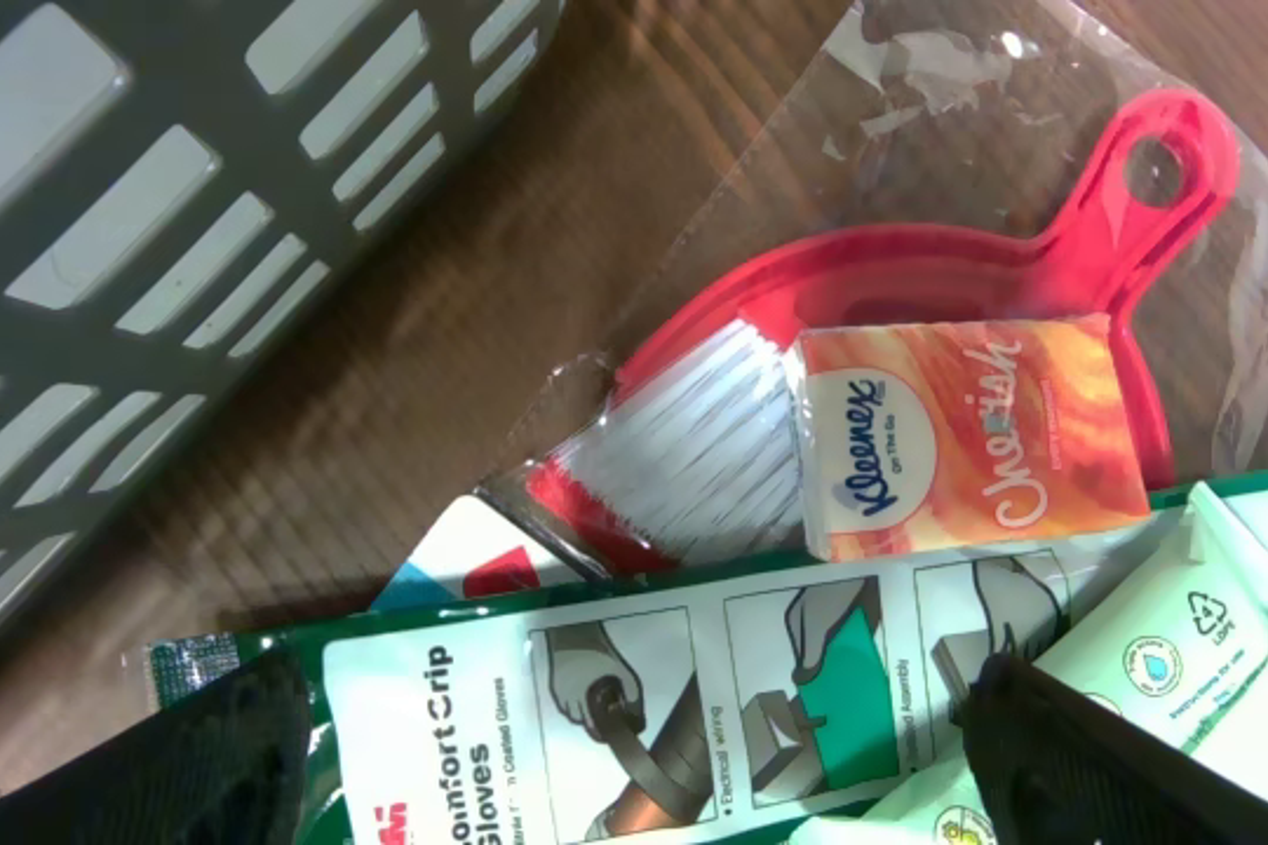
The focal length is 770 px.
Question: Verify: width of the orange-and-white packet located at x=966, y=444 > 3 centimetres?
Options: No | Yes
Answer: Yes

Question: Figure out the length of the orange-and-white packet located at x=966, y=444.
Options: 28.7 centimetres | 7.6 centimetres | 14.8 centimetres
Answer: 7.6 centimetres

Question: The red brush located at x=672, y=482 or the orange-and-white packet located at x=966, y=444: which one is nearer the camera?
Options: the orange-and-white packet | the red brush
Answer: the orange-and-white packet

